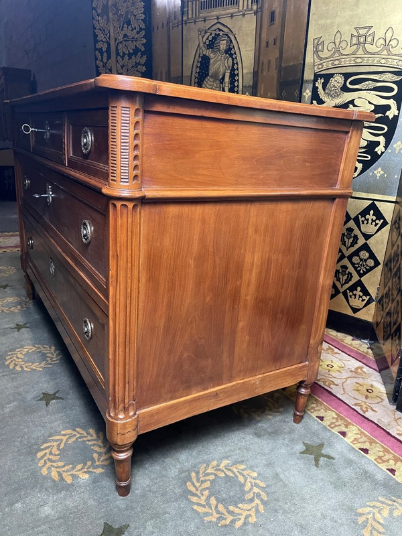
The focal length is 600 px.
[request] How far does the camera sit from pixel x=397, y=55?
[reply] About 208 cm.
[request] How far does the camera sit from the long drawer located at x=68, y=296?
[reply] About 180 cm.
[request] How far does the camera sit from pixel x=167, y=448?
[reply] About 167 cm.
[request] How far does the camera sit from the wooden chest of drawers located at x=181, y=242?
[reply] About 140 cm.
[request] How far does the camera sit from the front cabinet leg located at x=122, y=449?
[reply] About 146 cm.
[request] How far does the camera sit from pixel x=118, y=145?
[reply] About 124 cm.
